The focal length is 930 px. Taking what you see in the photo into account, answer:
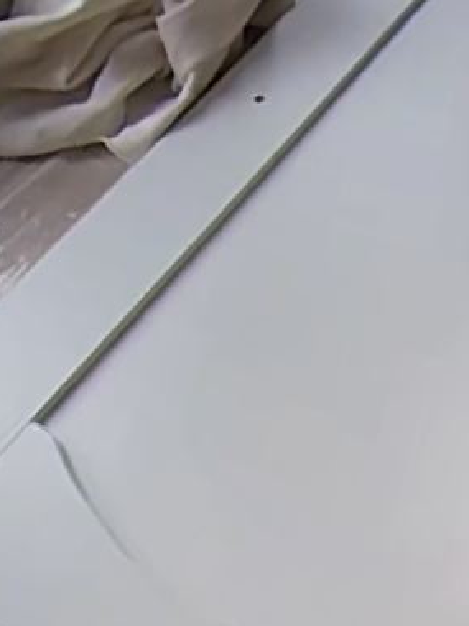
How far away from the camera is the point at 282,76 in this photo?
0.45 m

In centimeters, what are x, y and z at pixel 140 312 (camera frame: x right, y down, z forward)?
(-3.8, 0.0, 38.5)

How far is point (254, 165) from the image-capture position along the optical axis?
0.42 meters

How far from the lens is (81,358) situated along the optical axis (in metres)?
0.37

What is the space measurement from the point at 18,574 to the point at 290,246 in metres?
0.18

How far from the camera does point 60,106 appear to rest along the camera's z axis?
44.7 centimetres

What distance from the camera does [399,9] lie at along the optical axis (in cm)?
48.1

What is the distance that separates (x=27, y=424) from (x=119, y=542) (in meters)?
0.06

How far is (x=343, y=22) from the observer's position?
0.47 metres

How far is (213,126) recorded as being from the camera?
1.405 ft

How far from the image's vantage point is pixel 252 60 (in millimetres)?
449

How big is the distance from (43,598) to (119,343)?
108mm

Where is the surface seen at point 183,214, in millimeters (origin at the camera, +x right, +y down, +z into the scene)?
(-21, -41, 403)

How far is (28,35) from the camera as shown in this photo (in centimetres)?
43.9

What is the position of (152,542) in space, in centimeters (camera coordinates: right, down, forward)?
(-2.9, 8.2, 32.8)
